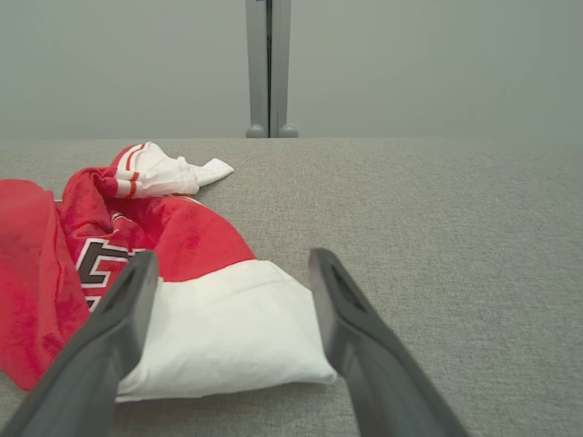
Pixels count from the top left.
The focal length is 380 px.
Kindly provide the distance between the surface at column 535, row 226 and the surface at column 74, row 425. (Unit: inches) Tell me briefly.
~13.5 in
Which is nearer to us in this shot, the surface at column 360, row 356 or the surface at column 556, row 251? Tell me briefly.
Going with the surface at column 360, row 356.
From where the camera is, is the surface at column 535, row 226 the more distant one compared to the surface at column 64, row 201?
yep
Work out how far the surface at column 1, row 245 is from the camera's viewpoint. (Unit: inches) Answer in a sentence.
I'd estimate 7.9 in.
Who is nearer to the camera, the surface at column 74, row 425 or the surface at column 186, row 262? Answer in a sentence.
The surface at column 74, row 425 is in front.
Compute the norm of the vector from the surface at column 186, row 262 to the surface at column 64, row 201. (Unit: inches) Answer in a sentence.
I get 3.2 in.
